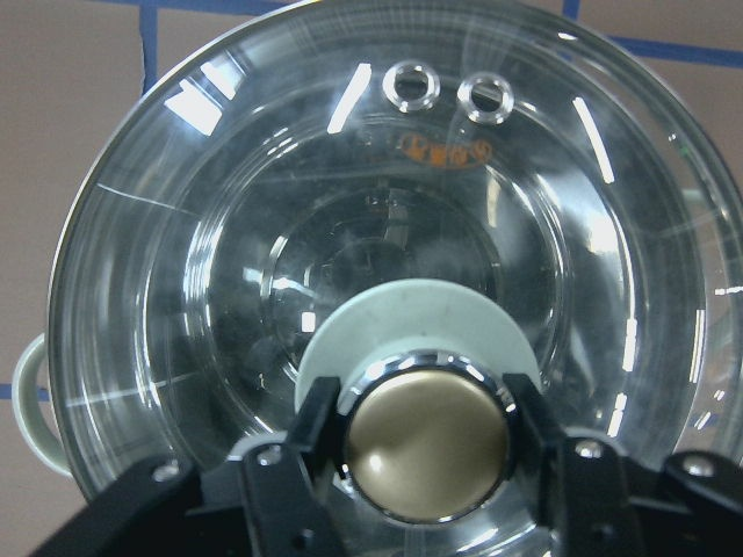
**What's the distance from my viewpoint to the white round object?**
155 mm

